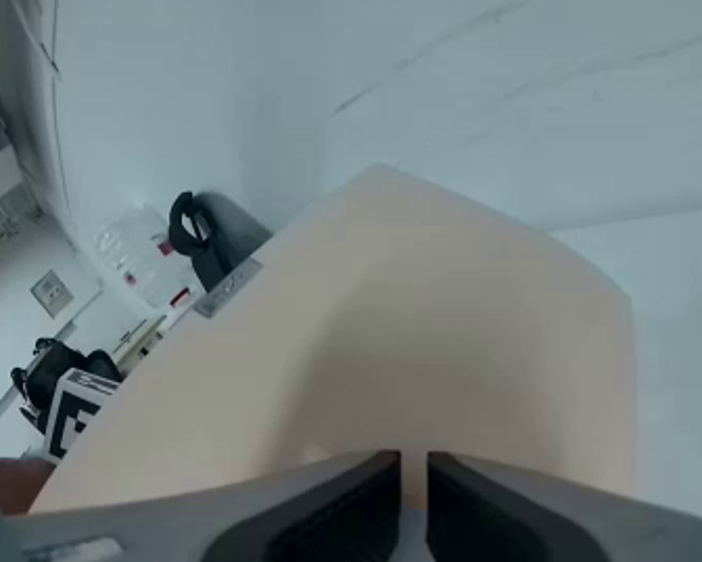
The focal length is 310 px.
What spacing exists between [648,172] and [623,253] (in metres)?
0.12

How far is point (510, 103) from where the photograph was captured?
1.181 feet

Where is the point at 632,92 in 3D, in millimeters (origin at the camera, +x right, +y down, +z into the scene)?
(326, -238, 255)

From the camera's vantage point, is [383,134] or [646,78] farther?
[383,134]

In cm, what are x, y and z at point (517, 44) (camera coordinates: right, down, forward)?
(19.4, -30.3, 30.8)

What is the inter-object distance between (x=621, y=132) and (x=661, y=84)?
0.262 ft

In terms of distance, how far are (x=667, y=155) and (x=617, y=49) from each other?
152mm

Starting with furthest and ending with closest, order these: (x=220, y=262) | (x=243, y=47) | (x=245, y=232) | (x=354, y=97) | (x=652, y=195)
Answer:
(x=245, y=232) → (x=220, y=262) → (x=243, y=47) → (x=354, y=97) → (x=652, y=195)

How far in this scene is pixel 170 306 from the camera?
1351 millimetres

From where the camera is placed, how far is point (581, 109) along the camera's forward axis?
1.008ft

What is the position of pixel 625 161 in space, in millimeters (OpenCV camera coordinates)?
(355, -166, 306)

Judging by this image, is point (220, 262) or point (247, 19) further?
point (220, 262)

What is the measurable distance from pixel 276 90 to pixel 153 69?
0.47 metres

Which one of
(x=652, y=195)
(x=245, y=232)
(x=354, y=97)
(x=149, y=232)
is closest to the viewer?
(x=652, y=195)

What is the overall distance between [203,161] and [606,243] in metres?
0.97

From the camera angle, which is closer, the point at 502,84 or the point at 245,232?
the point at 502,84

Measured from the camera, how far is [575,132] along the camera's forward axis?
0.33 metres

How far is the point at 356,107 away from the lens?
504mm

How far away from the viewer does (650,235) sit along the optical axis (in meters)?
0.28

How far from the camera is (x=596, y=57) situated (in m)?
0.26

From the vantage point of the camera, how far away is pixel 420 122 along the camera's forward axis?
45.6 centimetres

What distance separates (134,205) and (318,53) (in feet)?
4.53

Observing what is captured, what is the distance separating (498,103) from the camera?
1.215 ft
